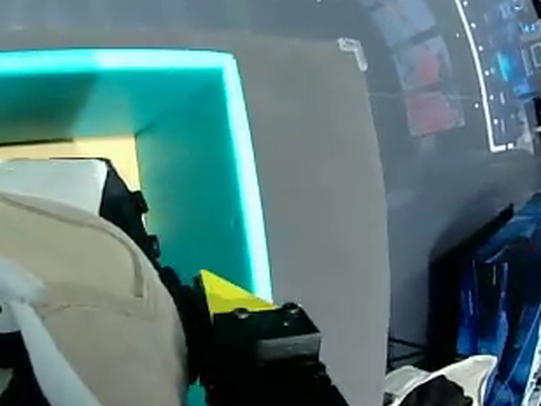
[request] Pixel 161,114 closer than pixel 205,160? Answer yes or no.
[reply] no
[request] So which is further, pixel 328,144 or pixel 259,170?
[reply] pixel 328,144
[request] Depth of pixel 330,128 from the viewer? [inches]
[reply] 14.8 in
[request] Kindly provide the distance between pixel 330,90 and pixel 328,144. [inches]
[reply] 2.3 in
